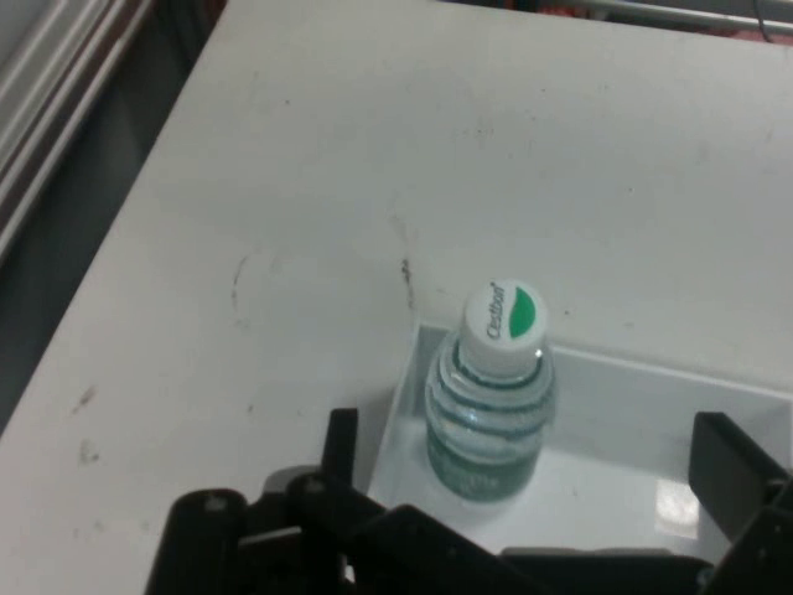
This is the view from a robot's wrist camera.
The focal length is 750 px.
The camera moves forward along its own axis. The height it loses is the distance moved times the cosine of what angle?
31°
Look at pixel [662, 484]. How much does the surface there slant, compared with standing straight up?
89°
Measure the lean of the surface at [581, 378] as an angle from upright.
4°
